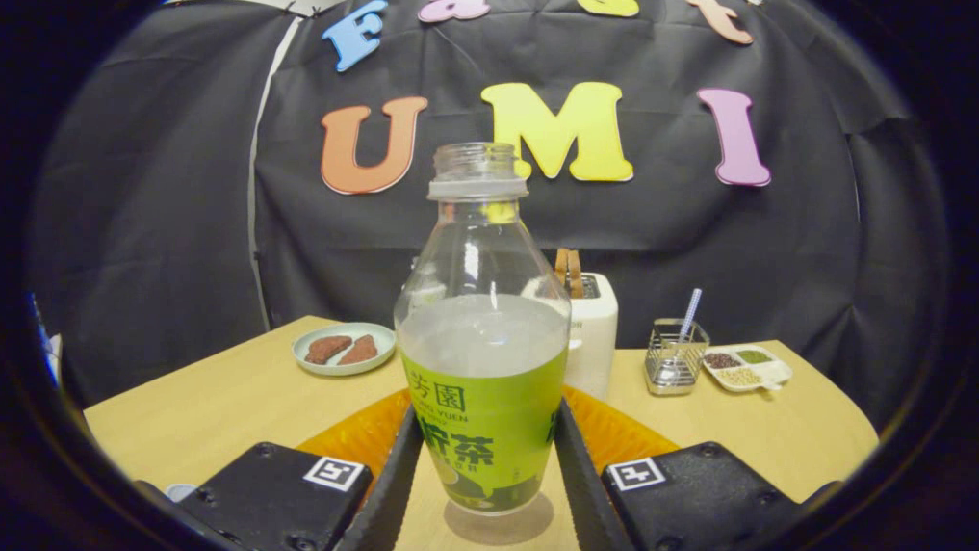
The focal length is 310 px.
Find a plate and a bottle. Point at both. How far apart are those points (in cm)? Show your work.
Plate: at (352, 328), depth ≈ 61.7 cm
Bottle: at (480, 311), depth ≈ 9.6 cm
Gap in the image plane ≈ 33.1 cm
Depth gap = 61.7 − 9.6 = 52.1 cm
Distance = √(gap in the image plane² + depth gap²) = √(33.1² + 52.1²) = 61.7 cm
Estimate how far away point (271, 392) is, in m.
0.36
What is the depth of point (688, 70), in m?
0.52
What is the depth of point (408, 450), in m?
0.10
